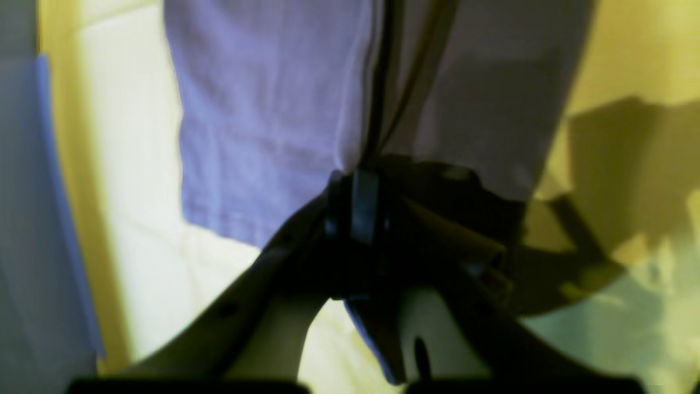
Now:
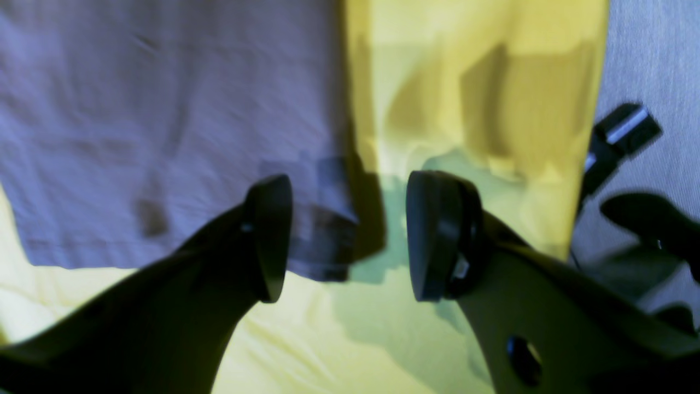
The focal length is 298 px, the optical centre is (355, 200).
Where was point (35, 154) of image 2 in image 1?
[221, 136]
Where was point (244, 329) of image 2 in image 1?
[349, 337]
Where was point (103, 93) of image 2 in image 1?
[295, 102]
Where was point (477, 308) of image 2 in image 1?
on the gripper
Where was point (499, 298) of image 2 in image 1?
on the gripper
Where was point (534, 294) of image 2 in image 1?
on the gripper
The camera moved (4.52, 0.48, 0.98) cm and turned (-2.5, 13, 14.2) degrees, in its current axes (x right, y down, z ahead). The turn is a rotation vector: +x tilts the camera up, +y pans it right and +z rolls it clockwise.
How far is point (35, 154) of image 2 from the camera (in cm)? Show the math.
Match in image 1: (221, 136)
Lens distortion: too large to triangulate
Depth by eye ≈ 19.1 cm
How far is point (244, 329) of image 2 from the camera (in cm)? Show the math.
Match in image 1: (349, 337)
Lens distortion: small
Corrected for the turn = (349, 337) rotated by (2.5, -13, -14.2) degrees = (314, 330)
Parallax in x = 314 - 244 = 70 px
Pixels from centre = 314 - 355 = -41 px
Depth = (focal length × move right - pixels from centre × move ahead) / parallax = (298 × 4.52 - (-41) × 0.98) / 70 = (1346.96 - (-40.18)) / 70 = 1387.14 / 70 = 19.8 cm
